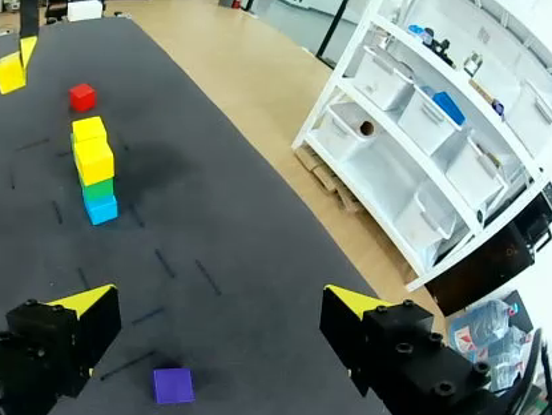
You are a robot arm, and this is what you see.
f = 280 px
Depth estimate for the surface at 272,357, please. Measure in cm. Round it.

Approx. 26 cm.

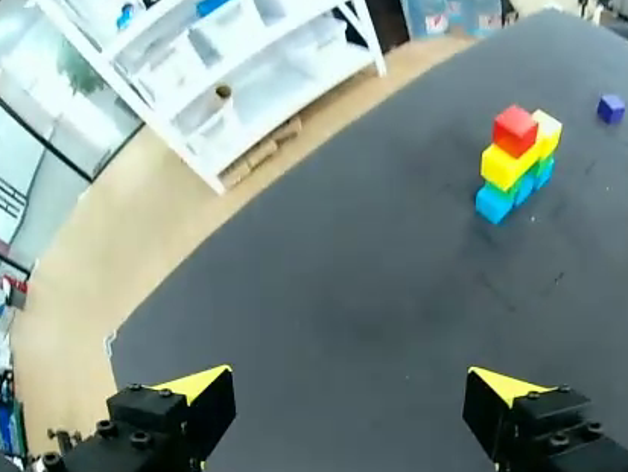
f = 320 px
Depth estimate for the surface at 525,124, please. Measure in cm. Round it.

Approx. 21 cm.

